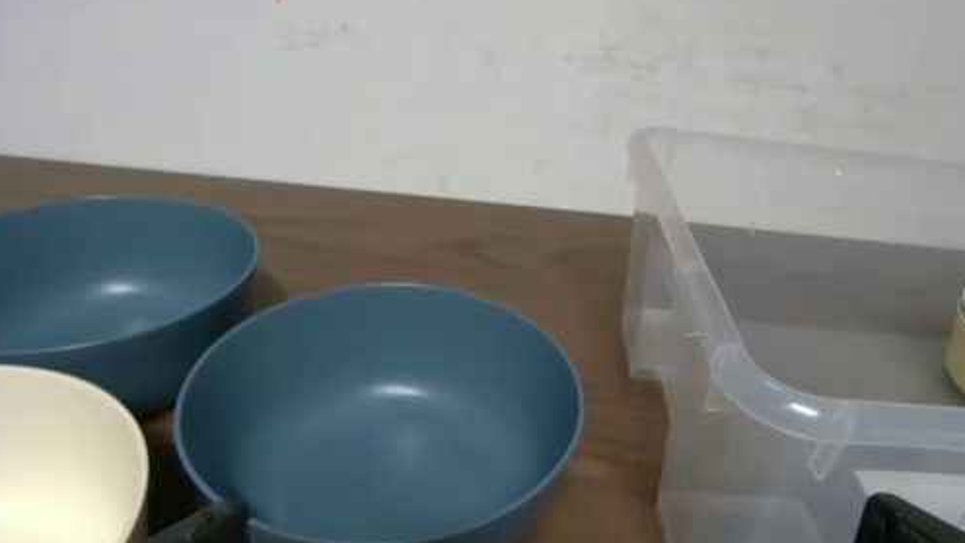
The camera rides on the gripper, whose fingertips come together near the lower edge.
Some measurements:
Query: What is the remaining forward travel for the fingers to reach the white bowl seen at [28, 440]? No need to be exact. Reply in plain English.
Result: To be level with the white bowl seen at [28, 440], the gripper must still advance 14 cm.
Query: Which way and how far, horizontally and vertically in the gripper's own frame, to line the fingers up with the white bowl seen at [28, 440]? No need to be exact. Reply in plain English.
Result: The in-plane displacement from the gripper axis to the white bowl seen at [28, 440] amounts to 21 cm to the left and 9 cm down.
